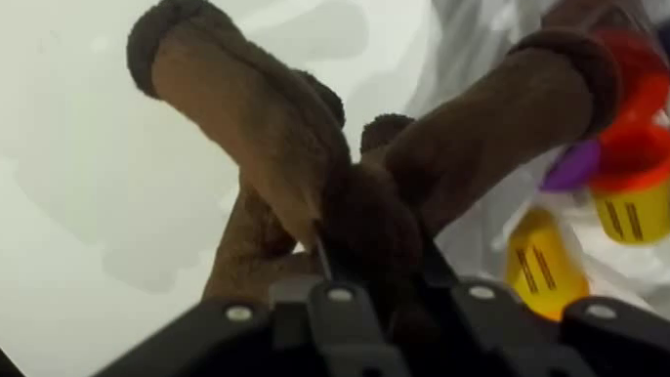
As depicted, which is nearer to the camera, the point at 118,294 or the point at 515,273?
the point at 515,273

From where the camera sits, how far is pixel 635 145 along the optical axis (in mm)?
403

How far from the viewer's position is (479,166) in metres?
0.166

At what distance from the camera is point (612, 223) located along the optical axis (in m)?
0.432

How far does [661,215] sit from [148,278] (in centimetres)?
37.0

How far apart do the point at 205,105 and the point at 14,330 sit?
58.5 cm

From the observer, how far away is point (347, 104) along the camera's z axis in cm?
45.6

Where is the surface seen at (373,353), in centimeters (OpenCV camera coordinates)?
(0.5, 2.4, 10.5)

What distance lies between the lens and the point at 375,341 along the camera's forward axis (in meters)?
0.113

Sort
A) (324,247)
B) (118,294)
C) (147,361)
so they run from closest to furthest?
(147,361), (324,247), (118,294)

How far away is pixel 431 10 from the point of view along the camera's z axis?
1.356ft

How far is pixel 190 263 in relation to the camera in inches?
22.00

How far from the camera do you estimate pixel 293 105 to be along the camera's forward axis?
161 millimetres

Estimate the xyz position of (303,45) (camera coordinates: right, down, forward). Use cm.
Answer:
(-2.0, -8.8, 43.8)

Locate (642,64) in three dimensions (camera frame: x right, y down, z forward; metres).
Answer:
(0.126, -0.051, 0.315)

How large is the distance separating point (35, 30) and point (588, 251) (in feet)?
1.280

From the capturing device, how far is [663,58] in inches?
12.56

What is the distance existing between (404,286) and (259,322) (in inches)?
1.63

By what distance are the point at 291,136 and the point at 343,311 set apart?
49mm

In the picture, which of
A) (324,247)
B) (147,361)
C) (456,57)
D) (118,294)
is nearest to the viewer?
(147,361)

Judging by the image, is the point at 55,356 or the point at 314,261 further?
the point at 55,356

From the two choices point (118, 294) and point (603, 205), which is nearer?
point (603, 205)

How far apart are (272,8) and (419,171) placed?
0.289 m
